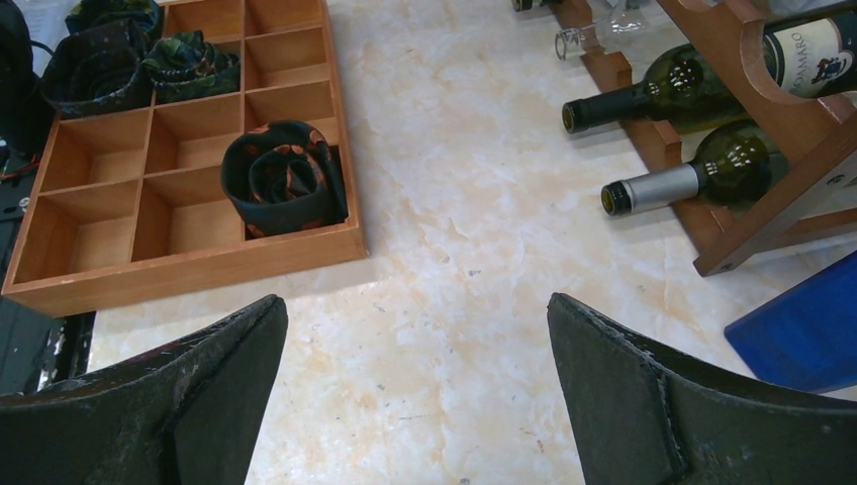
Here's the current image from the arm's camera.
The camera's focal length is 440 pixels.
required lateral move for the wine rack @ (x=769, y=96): right
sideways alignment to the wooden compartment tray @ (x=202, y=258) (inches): left 6.4
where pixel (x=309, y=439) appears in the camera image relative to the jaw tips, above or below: below
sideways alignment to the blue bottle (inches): right 9.1
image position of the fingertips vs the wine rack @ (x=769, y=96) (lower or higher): lower
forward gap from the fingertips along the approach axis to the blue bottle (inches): 1.9
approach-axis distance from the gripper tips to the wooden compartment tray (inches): 4.7
